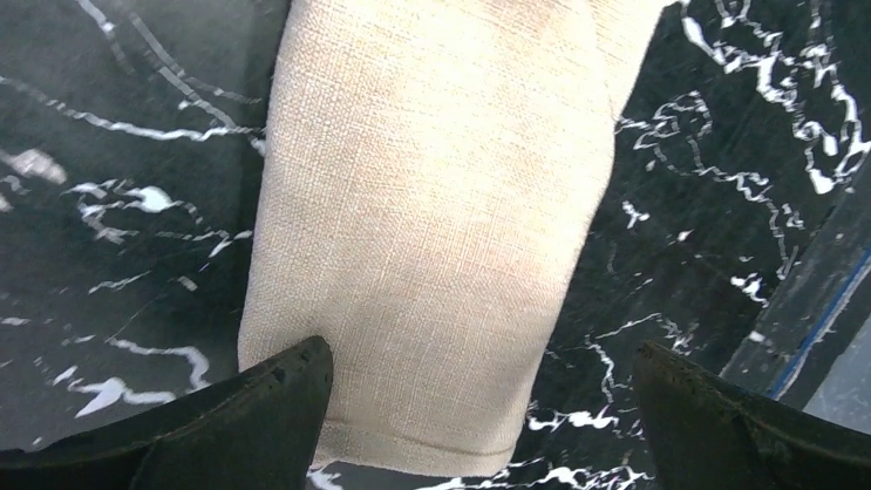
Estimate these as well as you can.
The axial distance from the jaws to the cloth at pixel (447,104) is 33 millimeters.
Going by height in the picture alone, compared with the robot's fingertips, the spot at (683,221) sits higher.
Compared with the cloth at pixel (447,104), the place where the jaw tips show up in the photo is lower.
